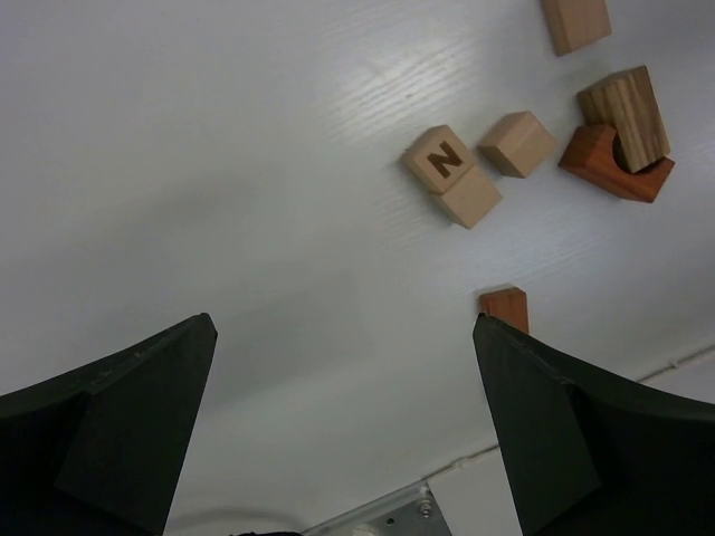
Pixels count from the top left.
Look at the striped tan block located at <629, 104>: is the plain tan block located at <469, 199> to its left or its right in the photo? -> left
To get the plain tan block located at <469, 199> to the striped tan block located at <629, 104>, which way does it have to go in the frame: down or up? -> up
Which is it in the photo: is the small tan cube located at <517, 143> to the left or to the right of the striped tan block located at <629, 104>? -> left
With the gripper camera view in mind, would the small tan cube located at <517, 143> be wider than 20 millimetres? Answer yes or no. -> yes
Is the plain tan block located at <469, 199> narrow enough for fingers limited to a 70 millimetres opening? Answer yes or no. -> yes
